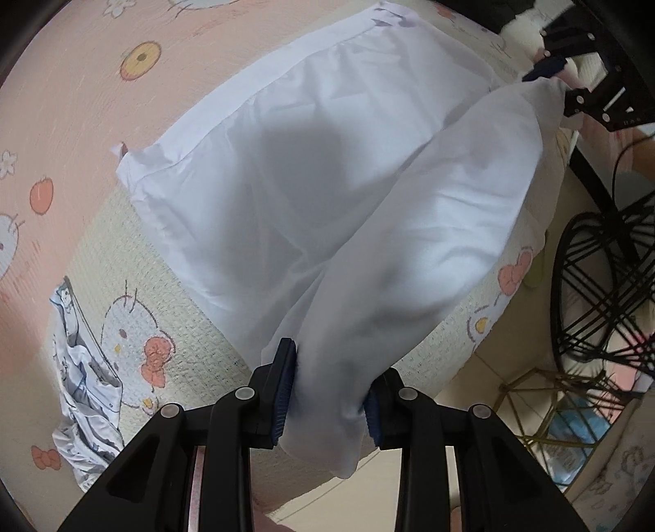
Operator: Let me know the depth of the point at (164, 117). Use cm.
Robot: 18.9
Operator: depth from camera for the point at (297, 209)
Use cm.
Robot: 16.3
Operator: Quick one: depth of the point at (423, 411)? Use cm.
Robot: 6.4
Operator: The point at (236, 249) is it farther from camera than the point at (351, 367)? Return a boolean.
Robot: true
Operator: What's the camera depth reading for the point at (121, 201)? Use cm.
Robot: 18.0
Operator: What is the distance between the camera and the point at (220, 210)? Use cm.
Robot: 17.0
